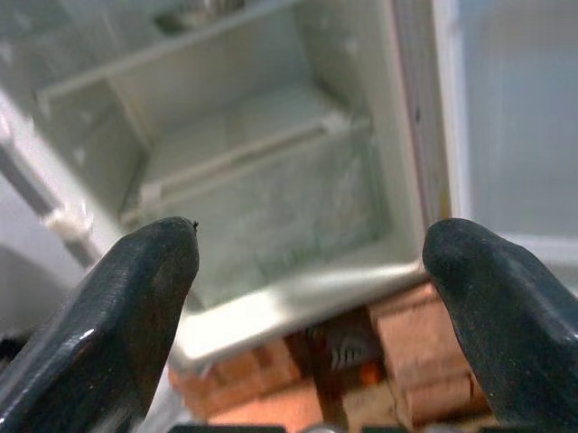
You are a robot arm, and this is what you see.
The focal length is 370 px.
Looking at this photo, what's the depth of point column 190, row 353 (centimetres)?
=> 58.2 centimetres
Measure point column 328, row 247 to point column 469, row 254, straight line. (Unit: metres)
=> 0.566 metres
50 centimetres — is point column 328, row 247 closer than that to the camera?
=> no
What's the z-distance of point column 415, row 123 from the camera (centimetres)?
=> 41.1 centimetres
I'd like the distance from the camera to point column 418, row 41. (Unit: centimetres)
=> 33.3 centimetres
